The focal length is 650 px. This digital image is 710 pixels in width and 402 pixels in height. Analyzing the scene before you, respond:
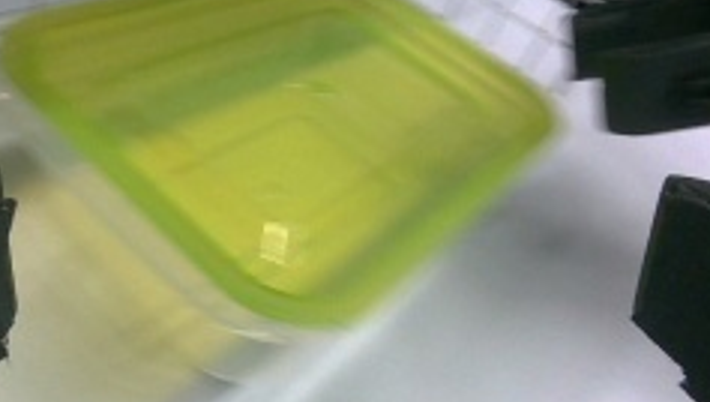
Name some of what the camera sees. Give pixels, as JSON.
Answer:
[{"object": "container", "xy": [274, 130]}]

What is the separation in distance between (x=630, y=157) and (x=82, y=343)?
1.006 feet

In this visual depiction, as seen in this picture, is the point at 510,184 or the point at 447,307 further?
the point at 510,184

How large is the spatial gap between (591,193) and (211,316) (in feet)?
0.71

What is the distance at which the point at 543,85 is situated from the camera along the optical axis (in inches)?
15.44

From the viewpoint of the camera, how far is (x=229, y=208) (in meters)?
0.20

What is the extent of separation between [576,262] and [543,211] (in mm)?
28

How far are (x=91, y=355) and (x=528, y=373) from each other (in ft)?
0.47

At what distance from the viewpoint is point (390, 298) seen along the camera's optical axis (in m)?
0.23

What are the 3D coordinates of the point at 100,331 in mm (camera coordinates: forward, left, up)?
(158, 64, -33)

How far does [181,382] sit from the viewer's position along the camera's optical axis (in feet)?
0.52

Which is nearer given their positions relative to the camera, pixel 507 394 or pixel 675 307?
pixel 675 307

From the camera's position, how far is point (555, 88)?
0.39m

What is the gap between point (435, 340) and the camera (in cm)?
22.1

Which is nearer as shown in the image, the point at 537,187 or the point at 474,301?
the point at 474,301

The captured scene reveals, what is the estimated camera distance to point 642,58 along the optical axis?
0.646 feet

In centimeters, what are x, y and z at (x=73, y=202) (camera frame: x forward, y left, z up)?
(18.1, 8.2, -0.1)

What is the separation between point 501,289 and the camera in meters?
0.25
